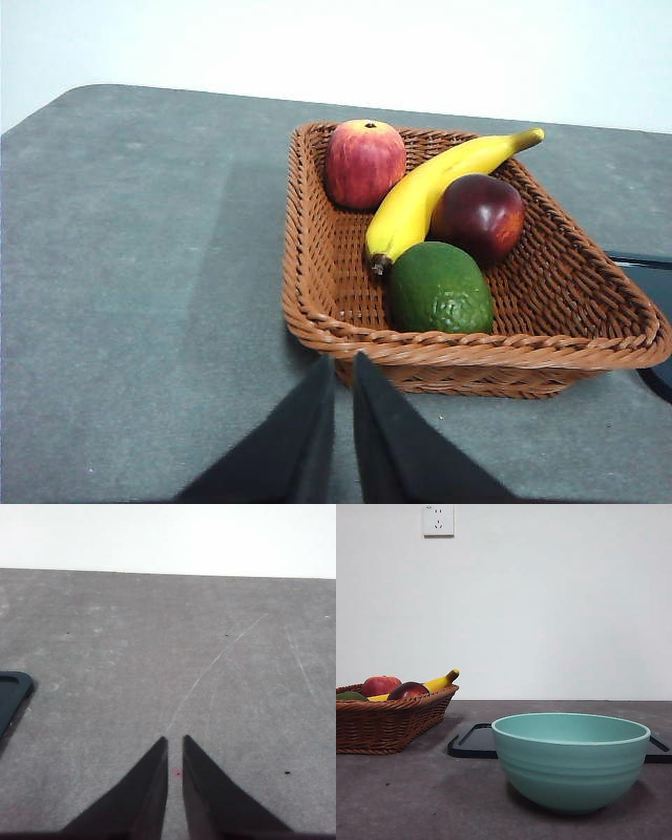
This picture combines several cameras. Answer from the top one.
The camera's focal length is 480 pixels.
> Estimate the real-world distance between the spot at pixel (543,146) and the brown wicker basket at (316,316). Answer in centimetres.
55.2
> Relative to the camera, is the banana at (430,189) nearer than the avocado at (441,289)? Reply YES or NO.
NO
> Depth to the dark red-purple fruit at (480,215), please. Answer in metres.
0.327
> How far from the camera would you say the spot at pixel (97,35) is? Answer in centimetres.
63.4
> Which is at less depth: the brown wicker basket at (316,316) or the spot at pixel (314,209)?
brown wicker basket at (316,316)
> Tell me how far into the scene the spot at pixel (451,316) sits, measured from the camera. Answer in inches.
9.5
